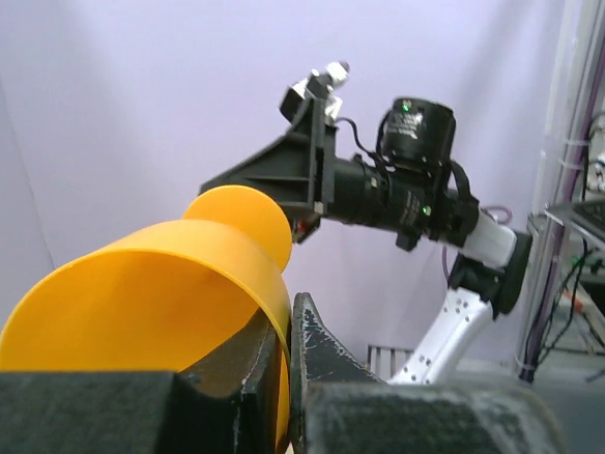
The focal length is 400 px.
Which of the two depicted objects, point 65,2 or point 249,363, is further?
point 65,2

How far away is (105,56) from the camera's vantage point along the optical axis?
0.749 meters

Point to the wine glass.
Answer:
[152,294]

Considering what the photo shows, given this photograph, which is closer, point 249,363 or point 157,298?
point 249,363

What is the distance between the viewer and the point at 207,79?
742 millimetres

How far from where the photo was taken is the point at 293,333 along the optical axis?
0.105 meters

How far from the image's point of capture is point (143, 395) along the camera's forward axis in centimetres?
3.2

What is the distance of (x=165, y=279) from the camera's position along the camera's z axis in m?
0.158

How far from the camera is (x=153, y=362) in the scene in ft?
0.496

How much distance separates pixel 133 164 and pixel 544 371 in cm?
91.6

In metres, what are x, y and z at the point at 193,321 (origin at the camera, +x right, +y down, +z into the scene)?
(-0.044, 0.038, 0.164)

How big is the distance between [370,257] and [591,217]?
374 mm

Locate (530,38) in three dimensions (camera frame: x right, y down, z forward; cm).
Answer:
(37.7, -31.0, 65.4)

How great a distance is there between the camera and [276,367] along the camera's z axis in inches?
3.89

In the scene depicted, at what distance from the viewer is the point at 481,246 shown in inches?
20.02

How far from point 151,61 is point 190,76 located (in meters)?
0.075

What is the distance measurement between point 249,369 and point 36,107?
92.4cm

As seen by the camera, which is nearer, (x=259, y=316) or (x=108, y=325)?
(x=259, y=316)
